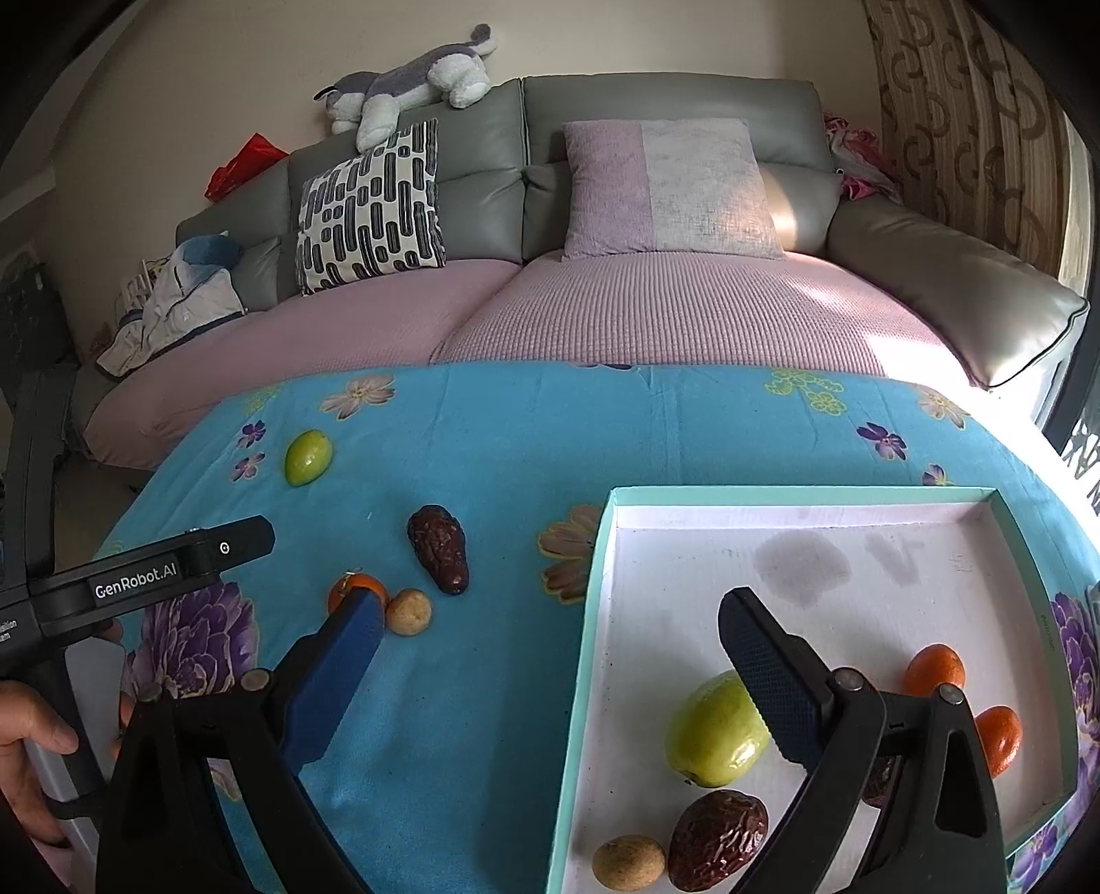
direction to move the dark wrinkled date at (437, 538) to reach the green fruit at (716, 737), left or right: right
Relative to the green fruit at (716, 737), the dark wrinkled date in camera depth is farther.
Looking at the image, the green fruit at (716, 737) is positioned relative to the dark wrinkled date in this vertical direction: down.
